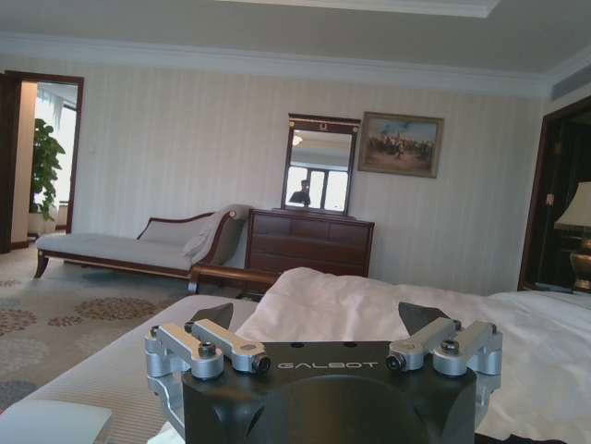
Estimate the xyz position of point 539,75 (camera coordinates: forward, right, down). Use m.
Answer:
(3.534, 2.380, -1.487)

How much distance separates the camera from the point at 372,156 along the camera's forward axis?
12.316ft

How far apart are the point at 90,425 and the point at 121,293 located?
9.112 feet

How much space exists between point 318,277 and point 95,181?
11.075ft

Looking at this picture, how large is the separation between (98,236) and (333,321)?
11.438 feet

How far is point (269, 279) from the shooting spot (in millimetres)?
1913

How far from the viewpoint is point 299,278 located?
63.67 inches

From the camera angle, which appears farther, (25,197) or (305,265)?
(25,197)

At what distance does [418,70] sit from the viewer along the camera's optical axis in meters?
3.671

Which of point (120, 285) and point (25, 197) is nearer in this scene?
point (120, 285)

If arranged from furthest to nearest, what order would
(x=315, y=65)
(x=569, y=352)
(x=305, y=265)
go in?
1. (x=315, y=65)
2. (x=305, y=265)
3. (x=569, y=352)

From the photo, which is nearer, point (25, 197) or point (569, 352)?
point (569, 352)

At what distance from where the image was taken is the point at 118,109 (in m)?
3.981

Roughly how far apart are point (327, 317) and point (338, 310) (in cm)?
12.1

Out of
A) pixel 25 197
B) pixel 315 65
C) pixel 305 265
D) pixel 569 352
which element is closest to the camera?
pixel 569 352

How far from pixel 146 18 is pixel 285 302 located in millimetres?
3290

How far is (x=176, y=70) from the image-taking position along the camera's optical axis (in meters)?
3.899

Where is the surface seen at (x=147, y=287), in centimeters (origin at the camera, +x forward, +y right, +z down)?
(346.6, -142.7, 57.2)

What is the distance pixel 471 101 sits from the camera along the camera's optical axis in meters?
3.652

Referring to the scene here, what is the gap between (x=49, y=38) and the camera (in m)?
3.987

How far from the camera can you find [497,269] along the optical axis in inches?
145.90

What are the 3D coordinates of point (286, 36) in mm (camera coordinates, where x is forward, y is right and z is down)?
(3344, -93, -1760)

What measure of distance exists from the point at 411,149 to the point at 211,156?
210.5 cm
